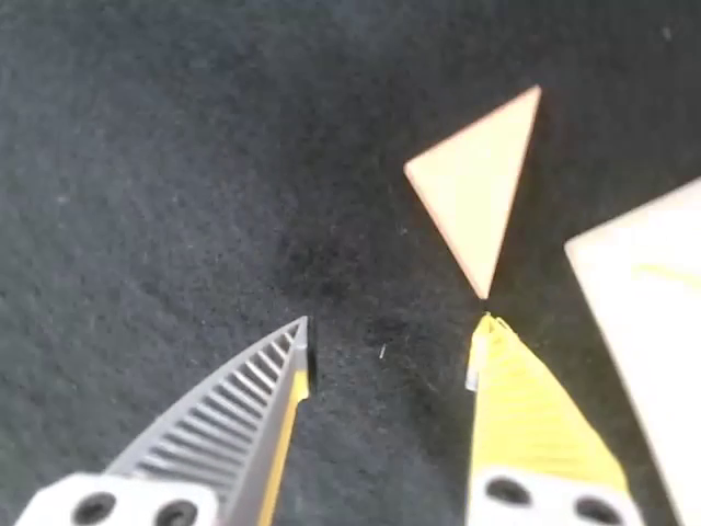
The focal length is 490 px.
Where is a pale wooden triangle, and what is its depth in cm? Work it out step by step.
Location: (477, 181)
Opposite edges: (405, 165), (515, 194)
Size in pixels = √((515 − 405)² + (194 − 165)²) = 114 px
True size ≈ 3.0 cm
Depth = focal length × true size ÷ size in pixels = 490 × 3.0 ÷ 114 = 12.9 cm
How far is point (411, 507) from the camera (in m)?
0.165
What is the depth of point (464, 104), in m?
0.129
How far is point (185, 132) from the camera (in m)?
0.143
